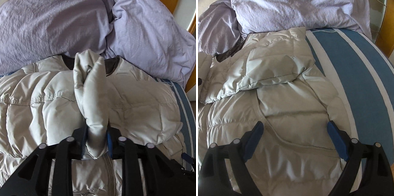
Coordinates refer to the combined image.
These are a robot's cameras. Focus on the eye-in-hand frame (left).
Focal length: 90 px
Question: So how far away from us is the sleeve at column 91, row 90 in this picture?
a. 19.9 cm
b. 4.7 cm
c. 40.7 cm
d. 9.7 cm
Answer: d. 9.7 cm

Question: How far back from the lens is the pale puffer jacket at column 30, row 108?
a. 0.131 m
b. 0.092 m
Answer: a. 0.131 m

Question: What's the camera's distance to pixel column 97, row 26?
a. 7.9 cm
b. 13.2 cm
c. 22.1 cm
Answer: c. 22.1 cm

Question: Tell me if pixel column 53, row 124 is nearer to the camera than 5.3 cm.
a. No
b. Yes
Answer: a. No

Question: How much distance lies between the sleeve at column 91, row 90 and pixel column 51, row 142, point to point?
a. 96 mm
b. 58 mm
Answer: a. 96 mm

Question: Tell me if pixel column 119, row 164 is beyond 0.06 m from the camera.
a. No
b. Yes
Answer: b. Yes

